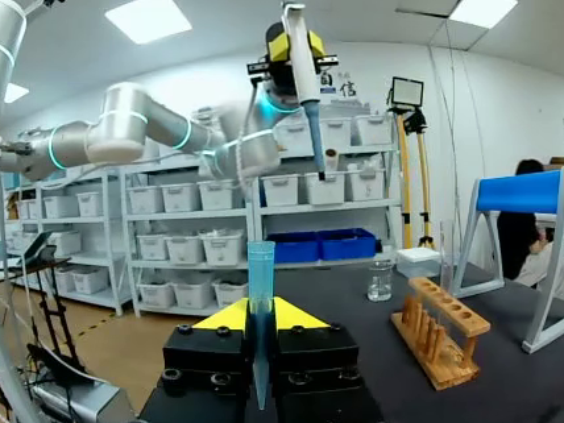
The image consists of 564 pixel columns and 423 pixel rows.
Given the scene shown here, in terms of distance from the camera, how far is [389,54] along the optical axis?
2.48m

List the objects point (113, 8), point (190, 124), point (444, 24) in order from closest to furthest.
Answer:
point (190, 124) < point (113, 8) < point (444, 24)

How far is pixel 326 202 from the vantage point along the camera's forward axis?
2.03 meters

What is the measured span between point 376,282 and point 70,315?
9.286 ft

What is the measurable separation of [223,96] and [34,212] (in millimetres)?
2697

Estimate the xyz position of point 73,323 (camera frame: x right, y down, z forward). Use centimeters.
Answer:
(-189.6, 107.2, 187.6)

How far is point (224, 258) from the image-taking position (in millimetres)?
2061

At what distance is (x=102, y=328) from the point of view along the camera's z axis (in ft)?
6.18

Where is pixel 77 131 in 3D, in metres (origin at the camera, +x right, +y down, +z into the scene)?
(-0.495, -0.192, 0.520)

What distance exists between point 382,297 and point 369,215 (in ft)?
6.78

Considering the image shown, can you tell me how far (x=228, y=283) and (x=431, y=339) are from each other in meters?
2.02

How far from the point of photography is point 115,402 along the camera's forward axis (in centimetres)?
70.5

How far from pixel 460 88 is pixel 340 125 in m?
1.75

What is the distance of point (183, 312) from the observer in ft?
7.16

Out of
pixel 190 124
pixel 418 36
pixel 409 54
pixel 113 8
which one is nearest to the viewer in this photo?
pixel 190 124

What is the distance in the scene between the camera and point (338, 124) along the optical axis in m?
2.07

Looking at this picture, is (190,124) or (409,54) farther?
(409,54)

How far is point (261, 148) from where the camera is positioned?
0.52m

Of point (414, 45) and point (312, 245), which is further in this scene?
point (414, 45)

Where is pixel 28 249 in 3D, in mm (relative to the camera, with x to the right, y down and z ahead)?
(-1288, 218, 970)

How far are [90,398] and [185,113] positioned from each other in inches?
105.70

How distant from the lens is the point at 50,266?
3.746 ft

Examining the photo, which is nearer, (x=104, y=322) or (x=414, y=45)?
(x=104, y=322)
